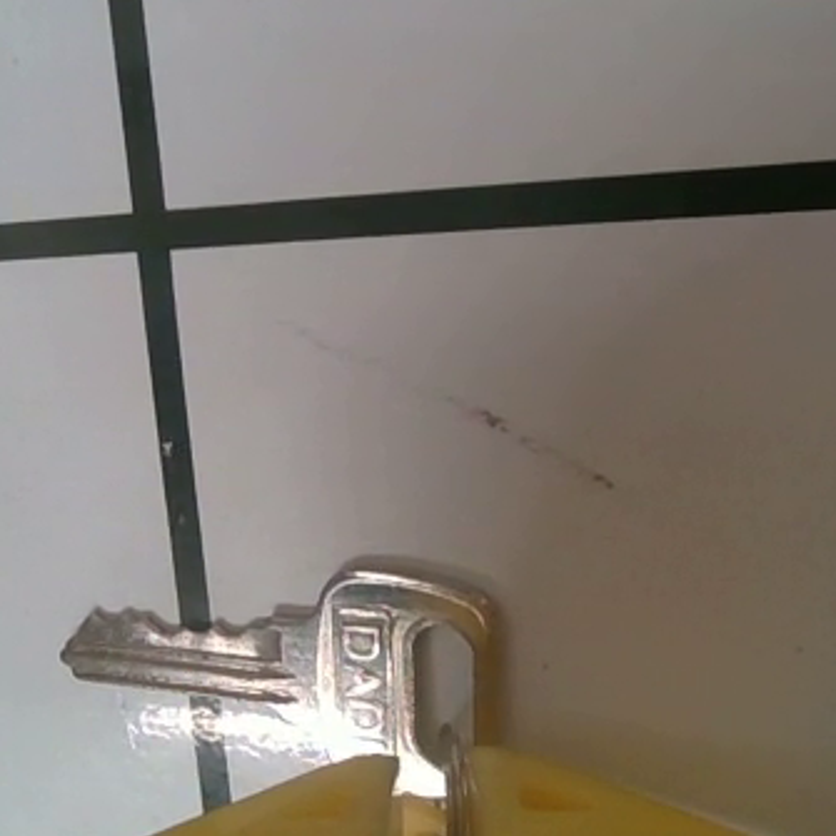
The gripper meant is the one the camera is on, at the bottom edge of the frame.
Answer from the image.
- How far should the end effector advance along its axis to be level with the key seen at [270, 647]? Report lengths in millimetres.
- 19 mm
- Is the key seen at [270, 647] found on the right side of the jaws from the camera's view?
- nope
